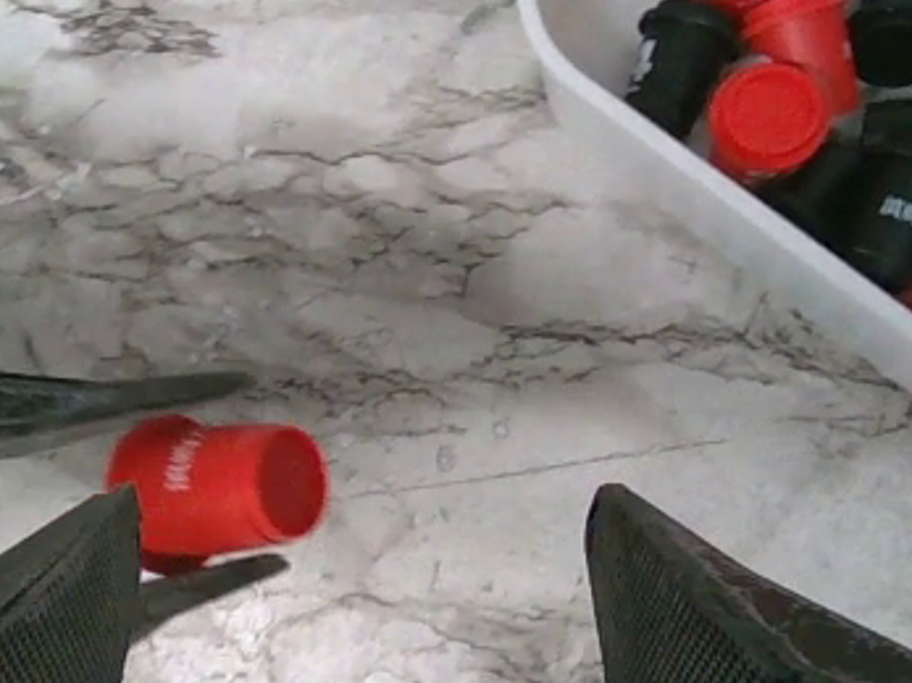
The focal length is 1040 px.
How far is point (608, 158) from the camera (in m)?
0.361
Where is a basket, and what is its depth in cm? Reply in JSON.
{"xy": [900, 103], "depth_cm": 33.8}
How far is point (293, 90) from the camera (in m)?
0.401
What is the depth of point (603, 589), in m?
0.138
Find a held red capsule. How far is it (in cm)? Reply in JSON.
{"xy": [219, 487], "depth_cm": 21.2}
